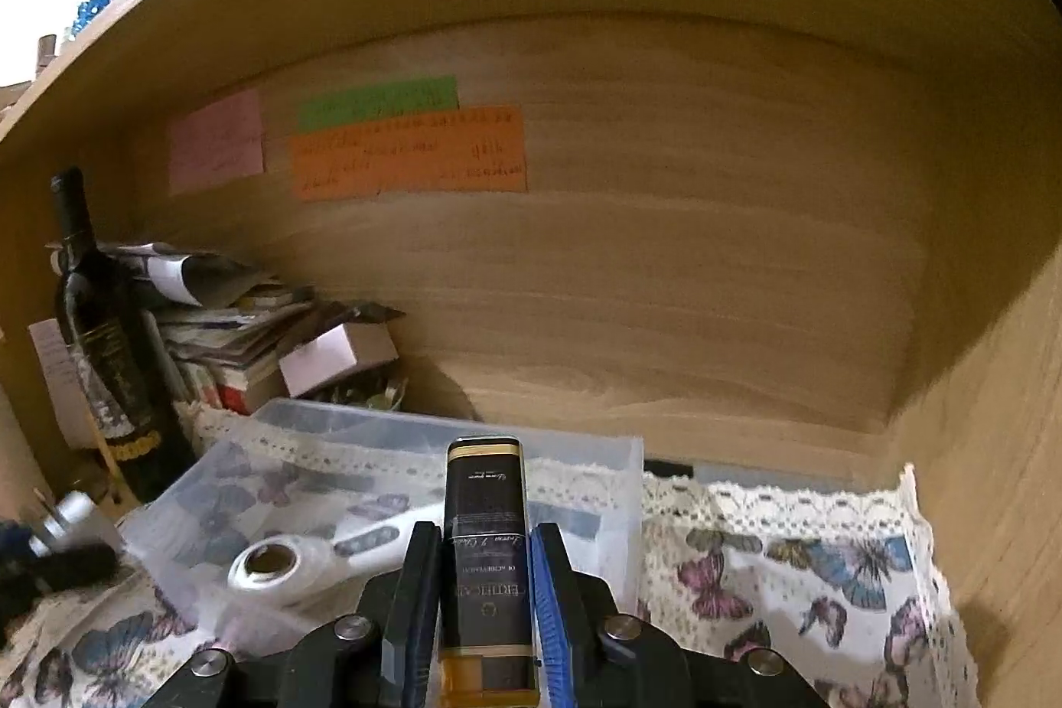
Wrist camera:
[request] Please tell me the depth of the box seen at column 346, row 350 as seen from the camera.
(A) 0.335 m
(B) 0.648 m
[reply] A
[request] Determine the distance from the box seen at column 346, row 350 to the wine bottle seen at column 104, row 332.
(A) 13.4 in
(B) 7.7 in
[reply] B
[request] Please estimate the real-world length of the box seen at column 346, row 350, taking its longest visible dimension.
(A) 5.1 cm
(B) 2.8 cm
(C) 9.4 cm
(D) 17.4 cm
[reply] C
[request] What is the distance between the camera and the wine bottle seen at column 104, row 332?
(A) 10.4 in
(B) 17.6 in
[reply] A
